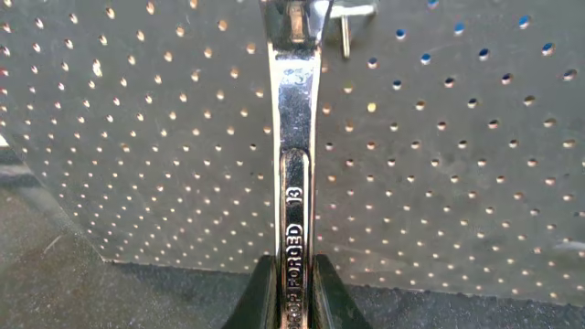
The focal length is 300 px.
straight-line distance the pegboard at x=457, y=164 to the spot at x=431, y=141 (metres): 0.024
the spot at x=237, y=59 → the spot at x=384, y=217 length (metres): 0.151
viewer distance to the pegboard at x=457, y=164 (metres): 0.183
the spot at x=431, y=141 distance to camera (metres): 0.177
the spot at x=118, y=278 distance from viewpoint (metres): 0.331
camera-to-spot at x=384, y=217 distance (metres): 0.221
the spot at x=537, y=169 depth (from camera) (metres): 0.173
